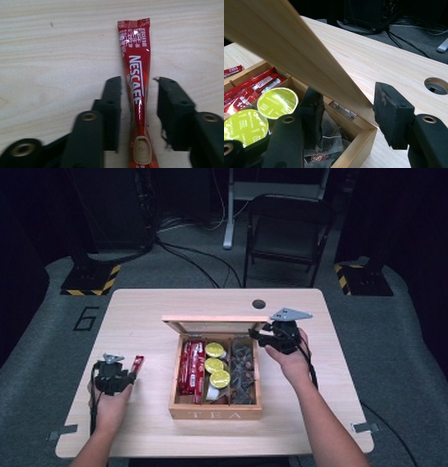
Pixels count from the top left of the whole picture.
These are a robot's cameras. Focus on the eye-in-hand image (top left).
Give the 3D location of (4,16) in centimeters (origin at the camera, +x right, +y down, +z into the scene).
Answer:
(-9.7, -6.1, 16.0)

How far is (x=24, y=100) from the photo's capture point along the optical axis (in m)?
0.126

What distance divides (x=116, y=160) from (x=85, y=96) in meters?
0.049

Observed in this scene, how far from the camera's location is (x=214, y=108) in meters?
0.115

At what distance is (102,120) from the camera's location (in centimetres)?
7.4

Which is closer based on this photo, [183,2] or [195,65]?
[195,65]

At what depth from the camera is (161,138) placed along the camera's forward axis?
0.109 meters

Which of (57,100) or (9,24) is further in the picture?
(9,24)

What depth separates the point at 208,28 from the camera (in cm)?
14.3

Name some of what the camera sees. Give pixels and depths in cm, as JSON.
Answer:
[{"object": "red stick sachet", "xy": [138, 83], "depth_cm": 9.4}]

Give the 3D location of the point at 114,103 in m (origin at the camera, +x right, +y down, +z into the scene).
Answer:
(0.001, 0.008, 0.075)

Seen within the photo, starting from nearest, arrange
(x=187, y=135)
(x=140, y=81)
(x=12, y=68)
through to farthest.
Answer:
(x=187, y=135)
(x=140, y=81)
(x=12, y=68)

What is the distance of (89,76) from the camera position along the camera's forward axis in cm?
13.1

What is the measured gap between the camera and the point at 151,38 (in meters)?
0.142

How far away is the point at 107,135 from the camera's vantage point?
3.02 inches

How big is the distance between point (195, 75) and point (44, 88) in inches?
4.51

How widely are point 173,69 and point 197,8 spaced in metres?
0.074
